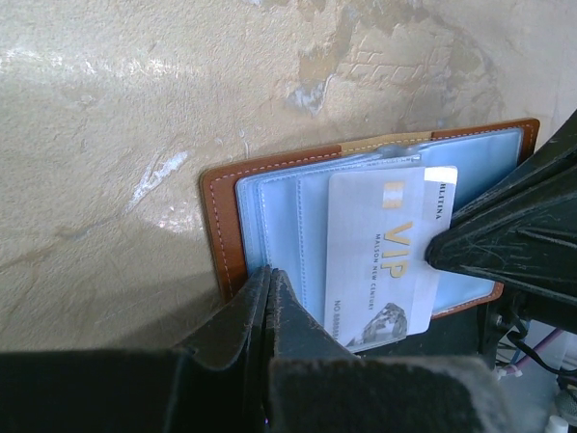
Prompt: Given 10cm, is the surface at column 398, row 13 nearer the camera than that? Return a boolean.
Response: false

Prompt: Determine whether the surface at column 453, row 349 or the surface at column 127, row 262 is closer to the camera.
Response: the surface at column 127, row 262

Prompt: Report the depth value at the surface at column 291, row 290.
Response: 11.8cm

Prompt: Is the surface at column 136, row 97 out past 20cm from the camera? Return a boolean.
Response: false

Prompt: Which sits in front relative to the camera, the surface at column 573, row 197 or the surface at column 24, row 412?
Response: the surface at column 24, row 412

Prompt: Please give distance of the surface at column 573, row 197 from the surface at column 24, row 412.
Response: 16.6cm

